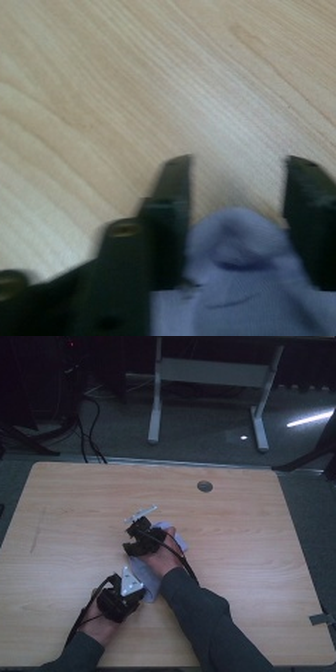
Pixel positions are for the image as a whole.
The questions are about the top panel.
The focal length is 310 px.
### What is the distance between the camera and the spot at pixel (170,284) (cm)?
about 7.3 cm

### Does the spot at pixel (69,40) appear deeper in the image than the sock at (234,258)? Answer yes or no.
yes

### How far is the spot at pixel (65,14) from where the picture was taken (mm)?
about 171 mm

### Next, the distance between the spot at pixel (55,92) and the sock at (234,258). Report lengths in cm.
about 11.4 cm

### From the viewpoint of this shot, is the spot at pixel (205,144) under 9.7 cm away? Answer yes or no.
no

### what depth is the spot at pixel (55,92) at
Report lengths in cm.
about 15.4 cm

